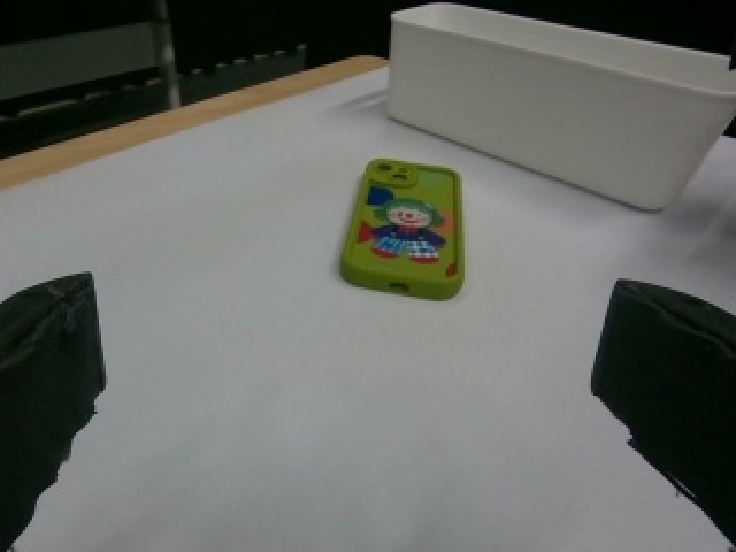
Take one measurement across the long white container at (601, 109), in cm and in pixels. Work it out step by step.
Physical size ≈ 25.6 cm
Opposite edges: (392, 76), (715, 138)
Size in pixels = √((715 - 392)² + (138 - 76)²) = 329 px
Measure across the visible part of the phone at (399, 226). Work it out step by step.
Physical size ≈ 7.4 cm
Opposite edges: (353, 220), (462, 236)
Size in pixels = √((462 - 353)² + (236 - 220)²) = 110 px
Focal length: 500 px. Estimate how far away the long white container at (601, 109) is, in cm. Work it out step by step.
Depth = focal length · physical size / size in pixels = 500 · 25.6 / 329 = 38.9 cm
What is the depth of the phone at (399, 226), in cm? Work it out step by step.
Depth = focal length · physical size / size in pixels = 500 · 7.4 / 110 = 33.6 cm
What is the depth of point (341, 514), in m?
0.202
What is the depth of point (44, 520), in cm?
19.6
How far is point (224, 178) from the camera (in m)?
0.409
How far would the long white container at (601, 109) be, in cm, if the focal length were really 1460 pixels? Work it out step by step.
Depth = focal length · physical size / size in pixels = 1460 · 25.6 / 329 = 113.6 cm
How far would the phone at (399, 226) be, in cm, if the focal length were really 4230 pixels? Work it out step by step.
Depth = focal length · physical size / size in pixels = 4230 · 7.4 / 110 = 284.6 cm
